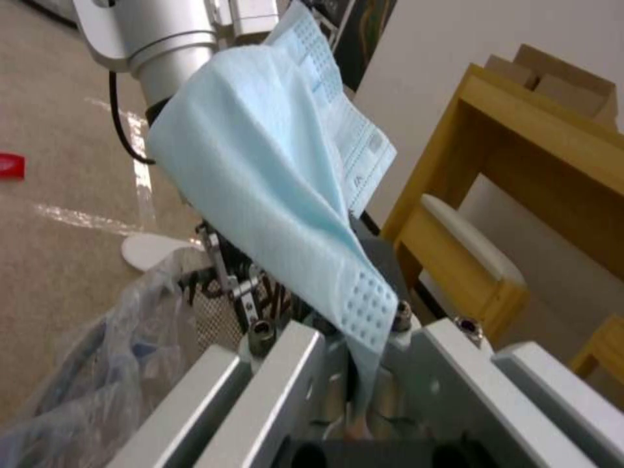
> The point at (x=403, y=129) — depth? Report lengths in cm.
177.3 centimeters
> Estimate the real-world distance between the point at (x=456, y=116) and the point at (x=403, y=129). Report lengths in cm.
64.7 centimeters
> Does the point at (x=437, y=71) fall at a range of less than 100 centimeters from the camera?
no
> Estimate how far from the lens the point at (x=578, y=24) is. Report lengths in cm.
120.0 centimeters
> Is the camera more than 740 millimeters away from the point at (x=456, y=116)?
yes
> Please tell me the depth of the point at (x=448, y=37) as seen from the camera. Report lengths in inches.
63.5 inches
